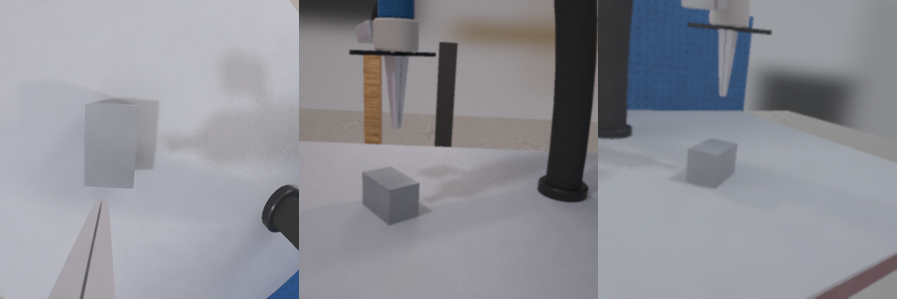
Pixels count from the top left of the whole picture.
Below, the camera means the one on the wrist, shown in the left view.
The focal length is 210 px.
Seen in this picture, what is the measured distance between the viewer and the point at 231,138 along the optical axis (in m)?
0.273

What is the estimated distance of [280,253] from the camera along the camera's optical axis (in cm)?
36.6

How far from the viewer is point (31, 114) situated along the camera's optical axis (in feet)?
0.749

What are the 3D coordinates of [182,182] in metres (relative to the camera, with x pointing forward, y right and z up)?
(0.279, 0.045, -0.045)

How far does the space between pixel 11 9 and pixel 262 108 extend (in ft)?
1.239

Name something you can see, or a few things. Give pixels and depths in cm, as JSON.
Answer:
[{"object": "block", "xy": [110, 145], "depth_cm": 19.7}]

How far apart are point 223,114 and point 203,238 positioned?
0.196 meters

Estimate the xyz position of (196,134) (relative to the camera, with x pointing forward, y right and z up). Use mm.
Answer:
(264, 61, 20)

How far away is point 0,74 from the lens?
0.207 m

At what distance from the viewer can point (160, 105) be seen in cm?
24.8

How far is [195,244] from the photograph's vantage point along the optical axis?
314mm

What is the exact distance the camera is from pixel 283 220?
275mm

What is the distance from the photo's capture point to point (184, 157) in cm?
27.0
